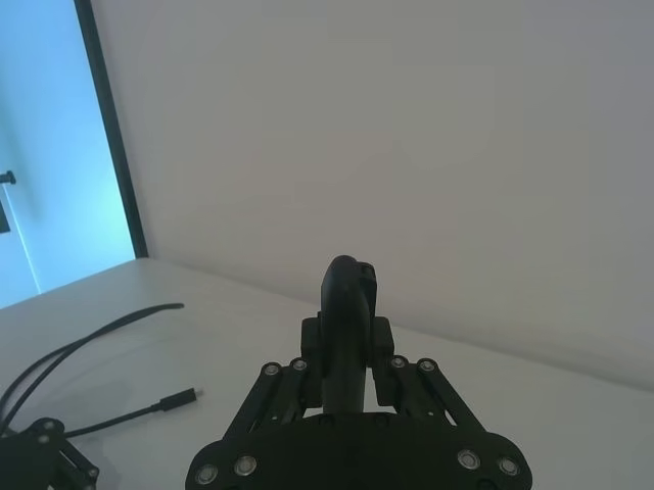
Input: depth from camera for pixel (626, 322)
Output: 33.6 centimeters
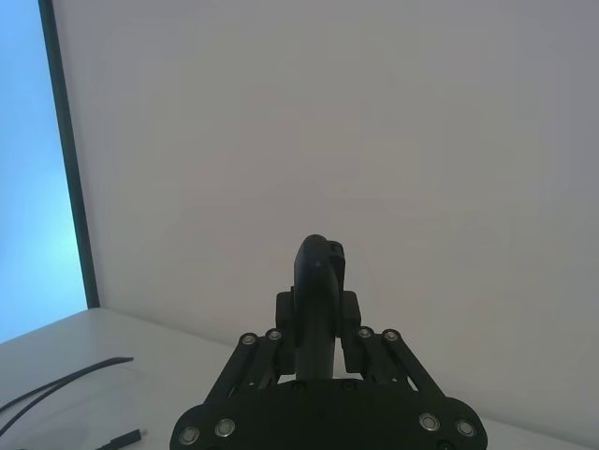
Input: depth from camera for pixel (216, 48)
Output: 51.6 centimeters
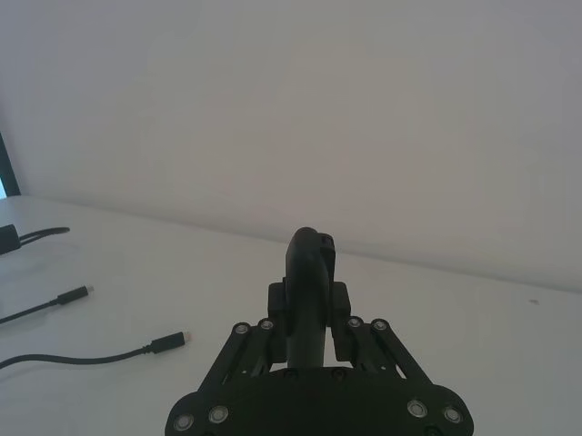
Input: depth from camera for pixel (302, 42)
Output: 42.7 centimeters
